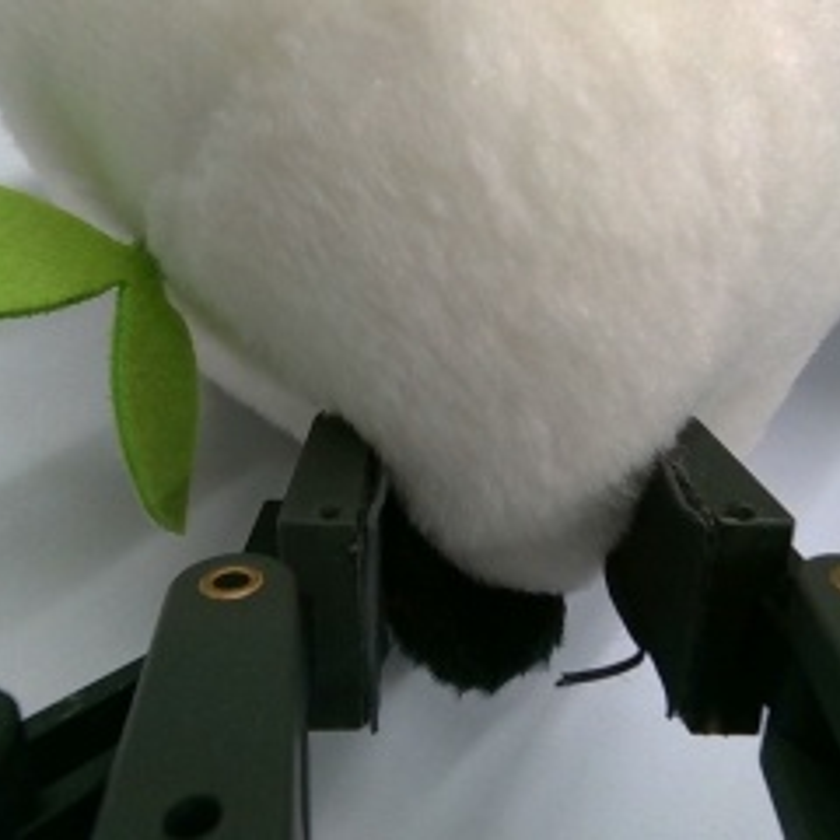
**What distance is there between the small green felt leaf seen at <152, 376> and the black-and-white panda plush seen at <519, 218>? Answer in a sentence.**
The segment joining the small green felt leaf seen at <152, 376> and the black-and-white panda plush seen at <519, 218> has a length of 0.051 m.

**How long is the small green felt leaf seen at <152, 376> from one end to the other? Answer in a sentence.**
The actual length of the small green felt leaf seen at <152, 376> is close to 0.035 m.

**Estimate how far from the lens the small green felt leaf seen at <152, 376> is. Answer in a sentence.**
The distance from the camera to the small green felt leaf seen at <152, 376> comes out to 0.097 m.

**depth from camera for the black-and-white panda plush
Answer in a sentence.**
The camera is separated from the black-and-white panda plush by 0.077 m.

